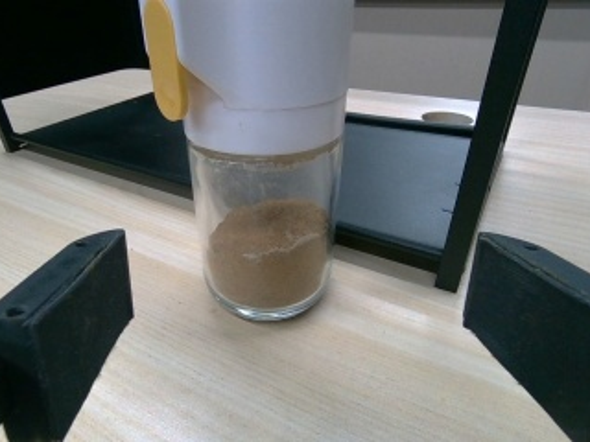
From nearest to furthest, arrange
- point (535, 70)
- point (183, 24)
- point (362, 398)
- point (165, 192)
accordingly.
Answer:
point (183, 24), point (362, 398), point (165, 192), point (535, 70)

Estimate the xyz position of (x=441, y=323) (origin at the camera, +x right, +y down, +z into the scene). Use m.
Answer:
(0.064, 0.045, 0.182)

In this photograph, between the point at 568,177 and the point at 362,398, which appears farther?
the point at 568,177

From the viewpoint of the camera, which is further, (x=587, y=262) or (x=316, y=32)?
(x=587, y=262)

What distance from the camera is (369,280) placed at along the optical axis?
20.5 centimetres

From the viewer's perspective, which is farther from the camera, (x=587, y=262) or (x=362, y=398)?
(x=587, y=262)

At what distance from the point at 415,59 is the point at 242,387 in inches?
55.52

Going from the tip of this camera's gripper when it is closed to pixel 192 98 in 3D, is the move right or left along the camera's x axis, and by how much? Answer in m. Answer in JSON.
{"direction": "left", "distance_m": 0.034}

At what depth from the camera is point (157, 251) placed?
224 mm

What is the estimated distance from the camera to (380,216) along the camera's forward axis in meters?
0.24

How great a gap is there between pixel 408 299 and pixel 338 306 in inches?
1.33

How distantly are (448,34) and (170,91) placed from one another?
136.5cm

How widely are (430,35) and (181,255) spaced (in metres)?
1.33

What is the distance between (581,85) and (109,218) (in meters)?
1.40

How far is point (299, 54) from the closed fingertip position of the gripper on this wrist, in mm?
58

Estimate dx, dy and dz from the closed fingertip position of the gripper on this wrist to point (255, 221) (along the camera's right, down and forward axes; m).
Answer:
(-0.014, -0.006, 0.038)

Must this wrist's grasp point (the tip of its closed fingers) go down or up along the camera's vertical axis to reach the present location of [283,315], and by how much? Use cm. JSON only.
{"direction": "down", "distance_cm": 3.5}

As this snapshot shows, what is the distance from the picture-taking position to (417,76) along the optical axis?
1.39 metres

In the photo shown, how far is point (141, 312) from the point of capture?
0.605 feet

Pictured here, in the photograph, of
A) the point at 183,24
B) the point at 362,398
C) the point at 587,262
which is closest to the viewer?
the point at 183,24

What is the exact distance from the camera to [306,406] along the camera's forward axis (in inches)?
5.81

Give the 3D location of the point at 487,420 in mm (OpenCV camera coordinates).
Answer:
(67, 70, 145)

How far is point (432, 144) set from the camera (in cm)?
32.2

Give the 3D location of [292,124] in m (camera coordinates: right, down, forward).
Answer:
(-0.001, -0.032, 0.134)

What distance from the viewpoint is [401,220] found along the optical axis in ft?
0.77

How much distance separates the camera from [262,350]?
168mm

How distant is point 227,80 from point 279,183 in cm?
4.0
